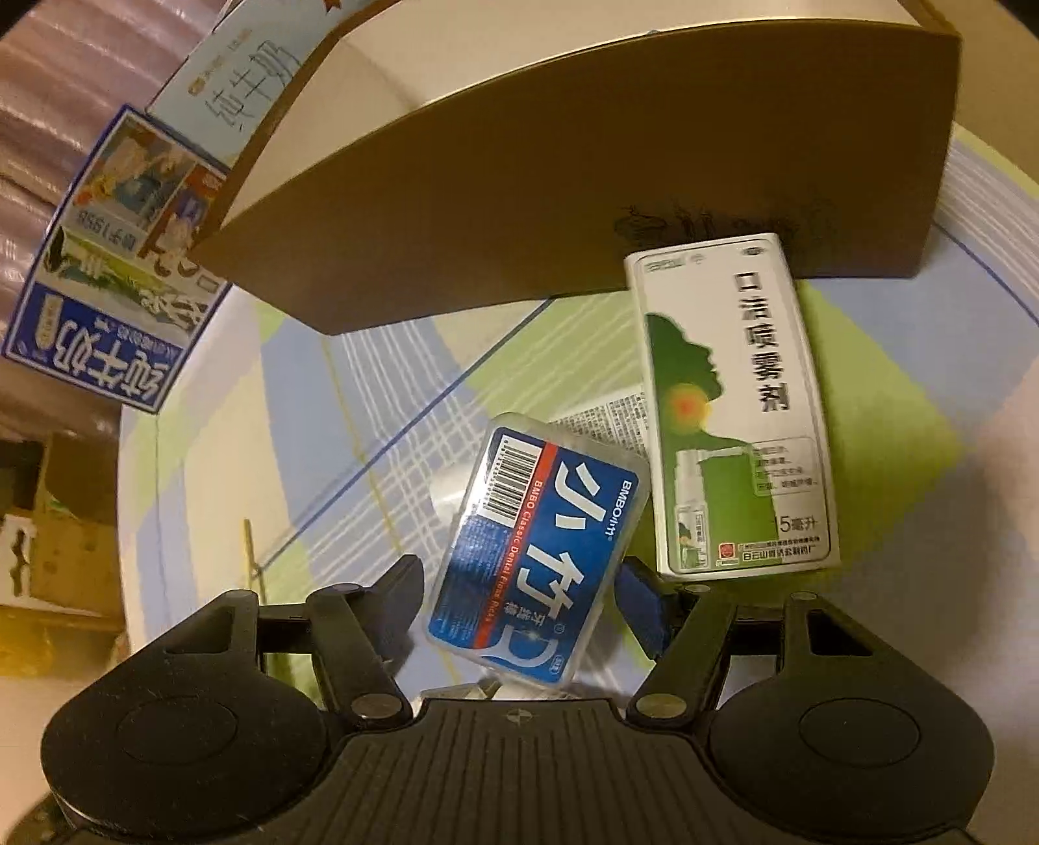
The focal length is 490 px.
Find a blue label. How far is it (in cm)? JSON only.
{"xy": [543, 523], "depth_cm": 14.2}
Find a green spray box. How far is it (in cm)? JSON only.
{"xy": [738, 429], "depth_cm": 13.3}
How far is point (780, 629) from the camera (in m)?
0.08
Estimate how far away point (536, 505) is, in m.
0.14
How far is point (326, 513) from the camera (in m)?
0.26
